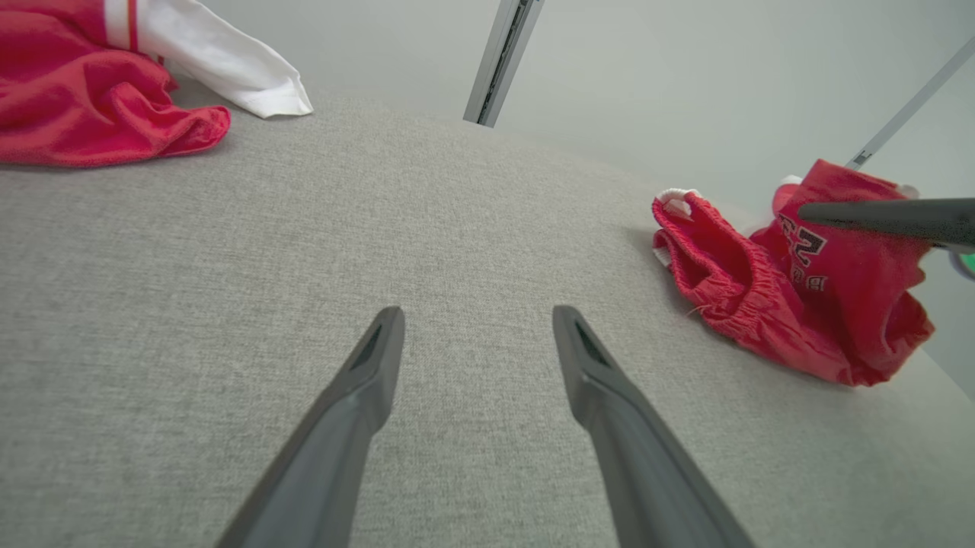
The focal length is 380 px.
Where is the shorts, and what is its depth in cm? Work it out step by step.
Pixel: (792, 304)
Edges: (792, 178), (794, 369)
Span in pixels = sqrt((794 - 792)^2 + (369 - 178)^2) = 191 px
True span: about 12.8 cm
Depth = focal length * true span / span in pixels = 380 * 12.8 / 191 = 25.5 cm
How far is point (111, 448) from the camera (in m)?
0.10
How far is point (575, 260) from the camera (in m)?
0.25
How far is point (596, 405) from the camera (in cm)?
7.5
